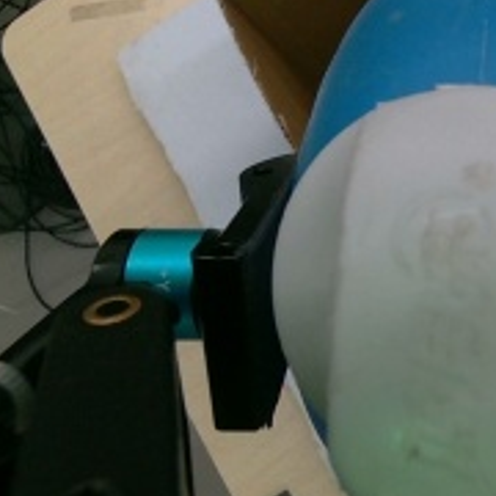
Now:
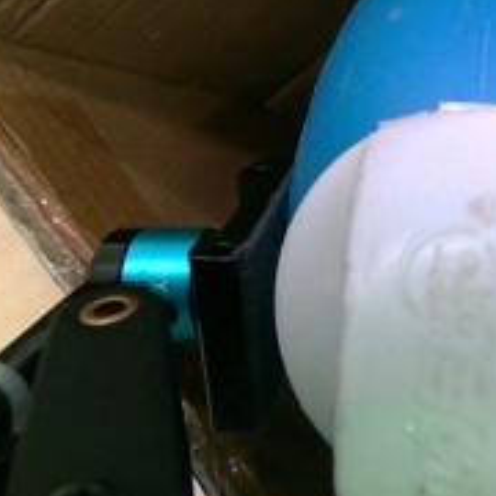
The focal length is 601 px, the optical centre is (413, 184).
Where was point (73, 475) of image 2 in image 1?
on the gripper
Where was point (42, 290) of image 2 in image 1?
hidden
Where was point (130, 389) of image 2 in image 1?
on the gripper
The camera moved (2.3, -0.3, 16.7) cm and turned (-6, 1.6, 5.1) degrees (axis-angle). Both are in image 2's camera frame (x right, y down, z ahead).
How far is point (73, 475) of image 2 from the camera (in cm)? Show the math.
In image 1: it moves with the camera, so can't triangulate
Estimated depth ~ 5.0 cm
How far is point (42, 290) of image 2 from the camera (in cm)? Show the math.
In image 1: hidden, so can't triangulate
Estimated depth ~ 28.6 cm
